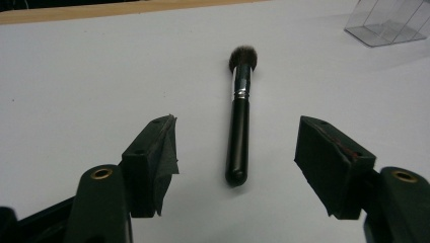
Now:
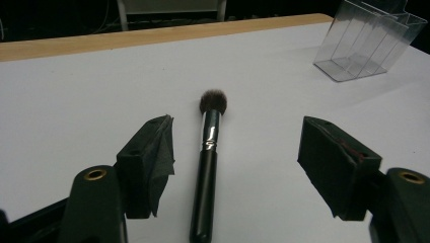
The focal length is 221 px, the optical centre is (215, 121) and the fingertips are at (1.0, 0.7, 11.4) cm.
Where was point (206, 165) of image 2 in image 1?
[240, 113]
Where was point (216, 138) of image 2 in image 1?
[248, 89]
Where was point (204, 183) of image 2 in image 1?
[239, 128]
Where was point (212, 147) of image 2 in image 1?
[245, 96]
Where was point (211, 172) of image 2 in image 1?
[245, 120]
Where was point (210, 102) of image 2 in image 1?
[240, 58]
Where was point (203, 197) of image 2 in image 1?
[239, 140]
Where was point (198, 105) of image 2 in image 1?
[227, 63]
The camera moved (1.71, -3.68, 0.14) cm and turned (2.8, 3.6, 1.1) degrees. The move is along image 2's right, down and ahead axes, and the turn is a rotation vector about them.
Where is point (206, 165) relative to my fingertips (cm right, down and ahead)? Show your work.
In image 1: (240, 113)
Lens distortion: small
Corrected for the turn = (240, 113) rotated by (-2.8, -3.6, -1.1) degrees = (226, 123)
Shift in y = 123 − 165 = -42 px
Pixels from centre = 123 − 121 = 2 px
Depth = (focal length × move down − pixels from centre × move ahead) ÷ shift = (221 × (-3.68) − 2 × 0.14) ÷ (-42) = (-813.28 − 0.28) ÷ (-42) = -813.56 ÷ (-42) = 19.4 cm
Right of the camera = (x − centre x) × depth ÷ focal length = (206 − 215) × 19.4 ÷ 221 = -0.8 cm
Down from the camera = (y − centre y) × depth ÷ focal length = (165 − 121) × 19.4 ÷ 221 = 3.9 cm
Offset = (right, down, depth) − fingertips = (-0.8, 3.9, 19.4) − (1.0, 0.7, 11.4) = (-1.8, 3.2, 8.0) cm
Between the fingers? no
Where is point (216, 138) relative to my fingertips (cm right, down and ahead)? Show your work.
In image 1: (248, 89)
Lens distortion: small
Corrected for the turn = (248, 89) rotated by (-2.8, -3.6, -1.1) degrees = (233, 100)
Shift in y = 100 − 138 = -38 px
Pixels from centre = 100 − 121 = -21 px
Depth = (focal length × move down − pixels from centre × move ahead) ÷ shift = (221 × (-3.68) − (-21) × 0.14) ÷ (-38) = (-813.28 − (-2.94)) ÷ (-38) = -810.34 ÷ (-38) = 21.3 cm
Right of the camera = (x − centre x) × depth ÷ focal length = (216 − 215) × 21.3 ÷ 221 = 0.1 cm
Down from the camera = (y − centre y) × depth ÷ focal length = (138 − 121) × 21.3 ÷ 221 = 1.6 cm
Offset = (right, down, depth) − fingertips = (0.1, 1.6, 21.3) − (1.0, 0.7, 11.4) = (-0.9, 0.9, 9.9) cm
Between the fingers? no
